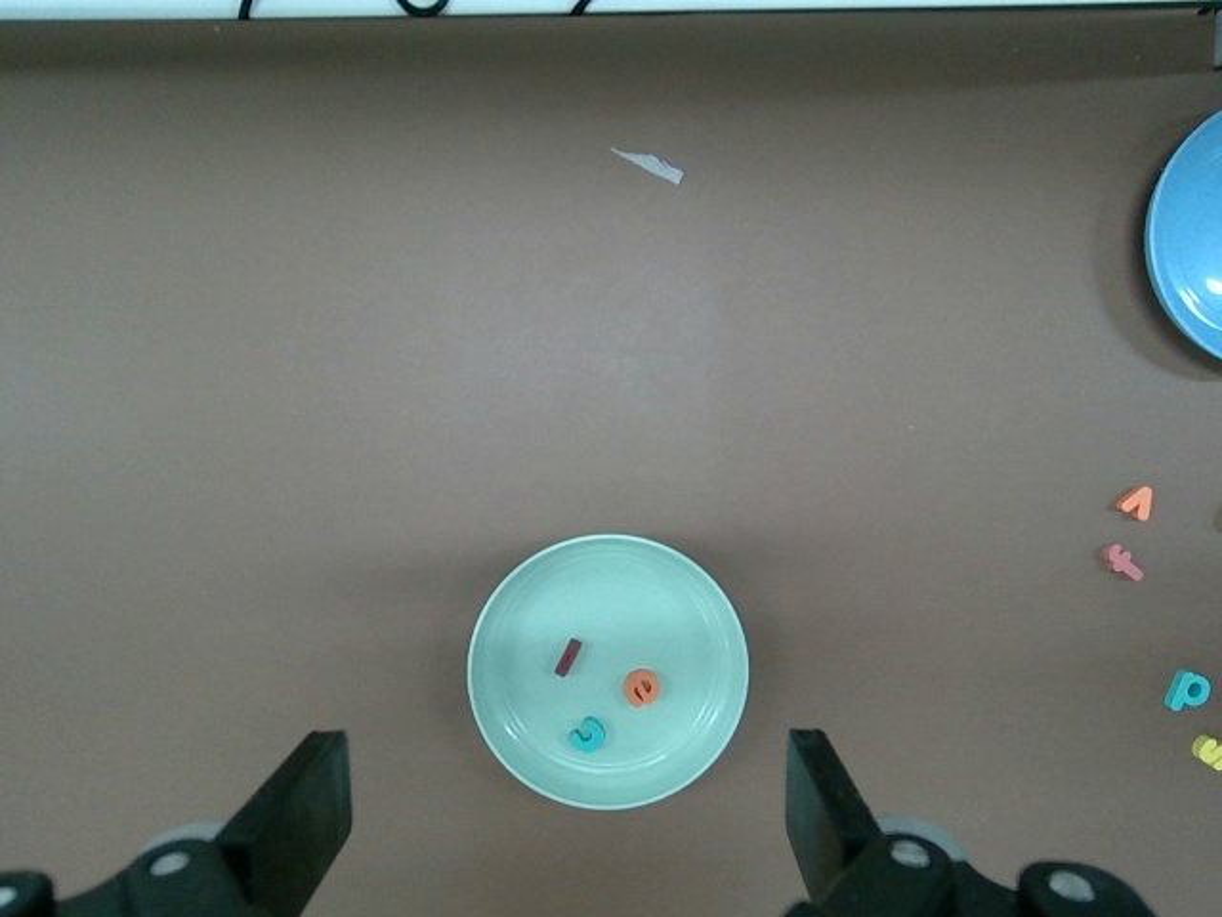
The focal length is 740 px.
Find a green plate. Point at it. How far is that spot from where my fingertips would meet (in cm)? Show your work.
Where the fingertips would meet: pixel (570, 746), depth ≈ 16.4 cm
Green plate: pixel (642, 610), depth ≈ 53.6 cm
Forward = object depth − fingertip depth = 53.6 − 16.4 = 37.2 cm
Right of the fingertips ≈ 2.9 cm
Down from the fingertips ≈ 4.1 cm
Straight-line distance = √(forward² + right² + down²) = √(37.2² + 2.9² + 4.1²) = 37.5 cm
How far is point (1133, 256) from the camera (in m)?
0.541
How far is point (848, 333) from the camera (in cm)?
53.7
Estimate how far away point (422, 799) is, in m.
0.542
